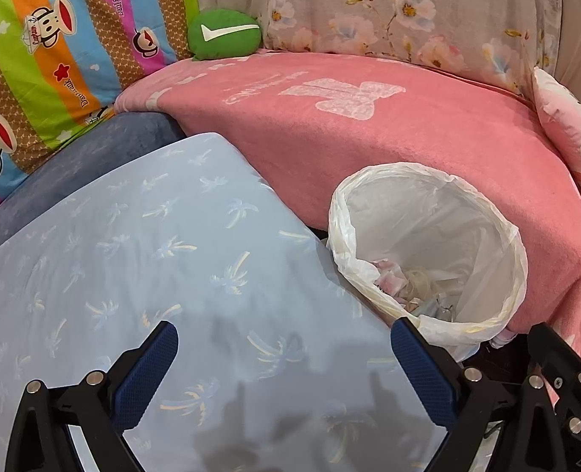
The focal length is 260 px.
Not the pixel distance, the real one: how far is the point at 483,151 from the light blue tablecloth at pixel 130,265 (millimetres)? 551
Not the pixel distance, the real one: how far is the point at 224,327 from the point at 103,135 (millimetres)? 843
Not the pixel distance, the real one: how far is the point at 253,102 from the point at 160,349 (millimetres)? 506
